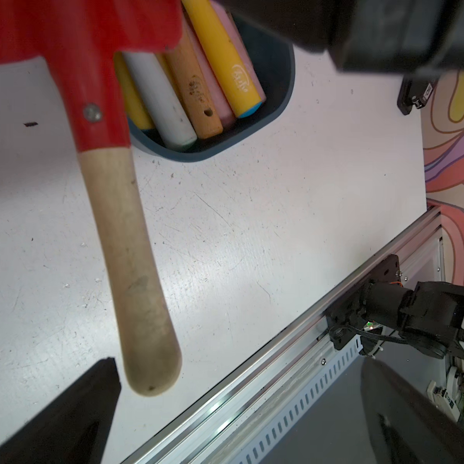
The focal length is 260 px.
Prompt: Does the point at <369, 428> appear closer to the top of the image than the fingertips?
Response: No.

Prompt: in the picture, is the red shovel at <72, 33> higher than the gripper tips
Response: Yes.

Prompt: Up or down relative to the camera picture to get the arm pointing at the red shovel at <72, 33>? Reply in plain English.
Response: Direction: up.

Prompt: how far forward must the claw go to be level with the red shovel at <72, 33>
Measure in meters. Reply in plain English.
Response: 0.035 m.

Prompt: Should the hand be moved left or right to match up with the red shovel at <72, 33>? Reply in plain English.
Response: The red shovel at <72, 33>? left.

